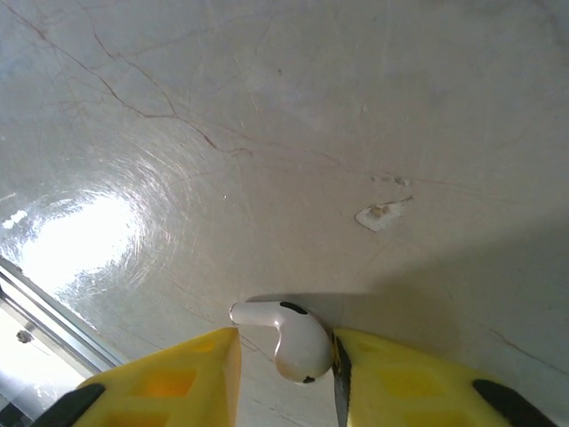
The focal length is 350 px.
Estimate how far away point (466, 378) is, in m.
0.06
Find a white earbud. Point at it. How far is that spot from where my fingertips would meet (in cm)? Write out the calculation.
Where the fingertips would meet: at (285, 346), depth ≈ 9.3 cm
White earbud: at (301, 345), depth ≈ 8.5 cm
Forward = object depth − fingertip depth = 8.5 − 9.3 = -0.8 cm
Right of the fingertips ≈ 0.4 cm
Down from the fingertips ≈ -0.3 cm
Total distance = √(forward² + right² + down²) = √((-0.8)² + 0.4² + (-0.3)²) = 0.9 cm
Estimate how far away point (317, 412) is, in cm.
11.8
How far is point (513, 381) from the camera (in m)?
0.07
